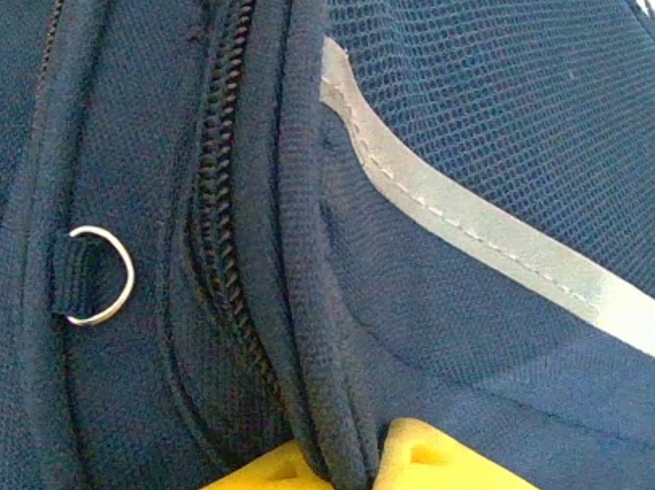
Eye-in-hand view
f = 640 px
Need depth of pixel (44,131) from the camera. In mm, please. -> 90 millimeters
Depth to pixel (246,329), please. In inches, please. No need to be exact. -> 3 inches
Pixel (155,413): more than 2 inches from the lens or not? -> yes
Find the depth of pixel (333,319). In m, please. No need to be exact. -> 0.08 meters
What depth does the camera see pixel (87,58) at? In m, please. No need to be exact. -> 0.09 meters
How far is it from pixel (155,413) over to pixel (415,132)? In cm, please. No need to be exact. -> 6 centimeters
